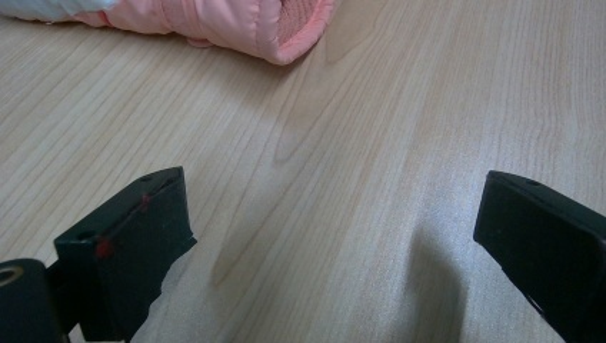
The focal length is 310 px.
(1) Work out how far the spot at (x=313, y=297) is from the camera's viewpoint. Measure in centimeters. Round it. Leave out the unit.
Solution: 10
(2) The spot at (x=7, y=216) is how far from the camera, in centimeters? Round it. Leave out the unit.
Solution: 12
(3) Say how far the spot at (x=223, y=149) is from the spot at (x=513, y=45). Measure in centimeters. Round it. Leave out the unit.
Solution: 15
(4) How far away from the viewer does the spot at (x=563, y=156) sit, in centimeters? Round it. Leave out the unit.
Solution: 12
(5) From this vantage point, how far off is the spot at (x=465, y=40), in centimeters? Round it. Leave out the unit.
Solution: 15
